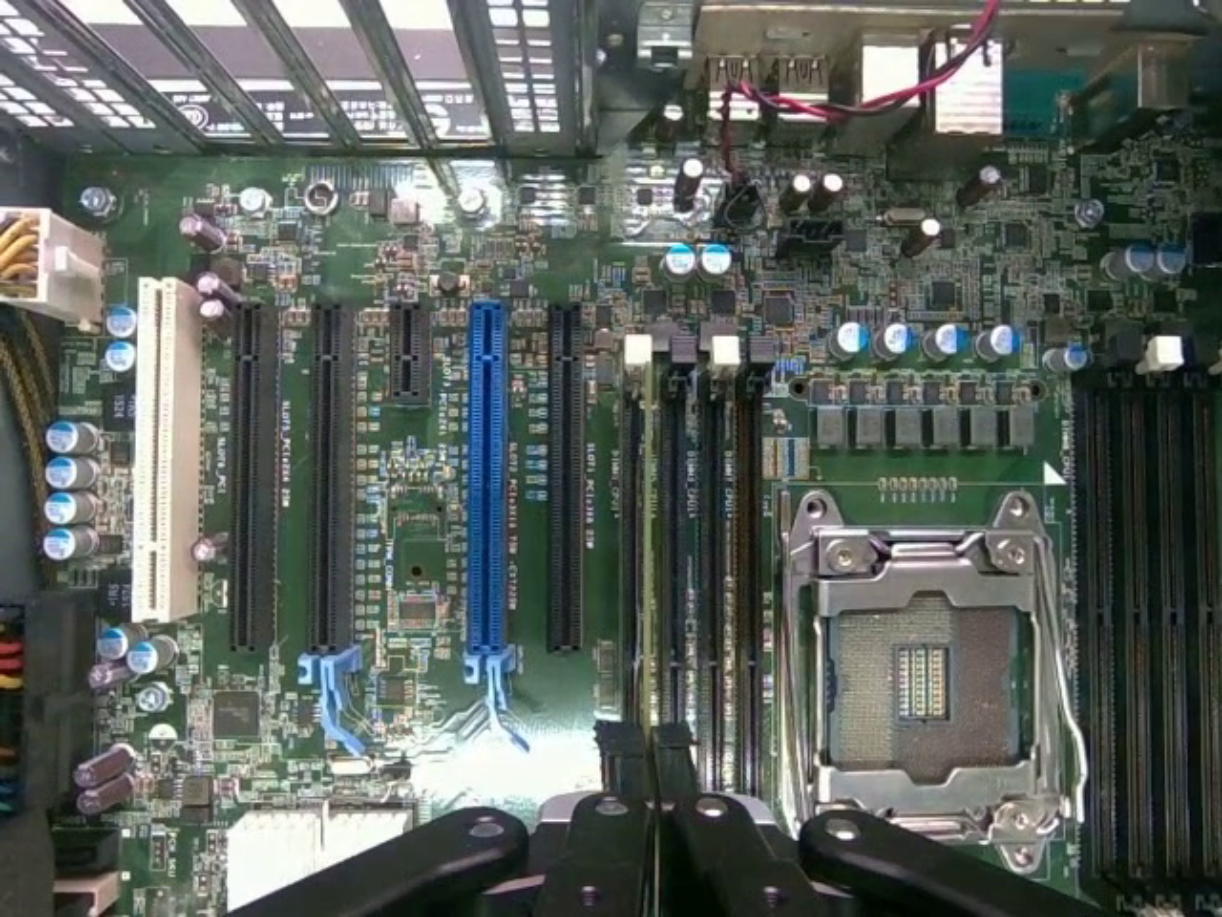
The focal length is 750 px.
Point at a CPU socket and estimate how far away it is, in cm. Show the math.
Pixel: (927, 711)
Endpoints: (781, 682), (1068, 682)
Size in the image = 1068 − 781 = 287 px
Real size ≈ 7.7 cm
Depth = focal length × real size / size in the image = 750 × 7.7 / 287 = 20.1 cm
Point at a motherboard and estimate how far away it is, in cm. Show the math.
Pixel: (541, 453)
Endpoints: (48, 537), (1109, 510)
Size in the image = √((1109 − 48)² + (537 − 510)²) = 1061 px
Real size ≈ 28.1 cm
Depth = focal length × real size / size in the image = 750 × 28.1 / 1061 = 19.9 cm
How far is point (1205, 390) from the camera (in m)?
0.202
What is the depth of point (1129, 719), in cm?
20.2
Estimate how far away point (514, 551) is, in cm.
20.1
